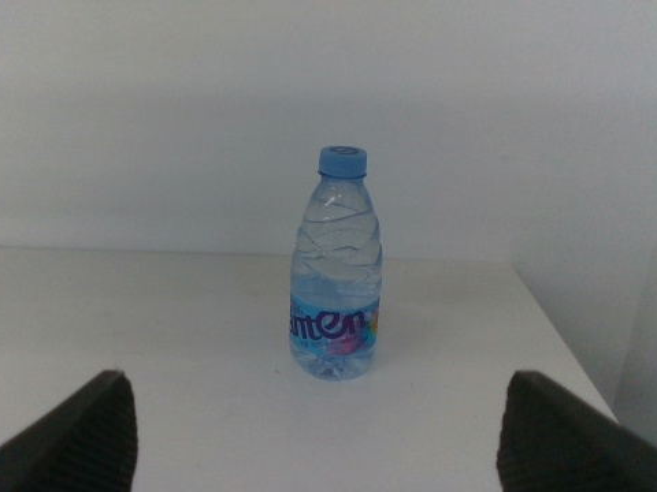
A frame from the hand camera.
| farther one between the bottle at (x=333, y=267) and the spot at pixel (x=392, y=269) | The spot at pixel (x=392, y=269). |
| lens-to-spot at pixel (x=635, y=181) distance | 65.7 centimetres. |
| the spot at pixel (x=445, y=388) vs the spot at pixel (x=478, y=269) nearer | The spot at pixel (x=445, y=388). |
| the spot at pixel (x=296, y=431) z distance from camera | 40.7 centimetres. |
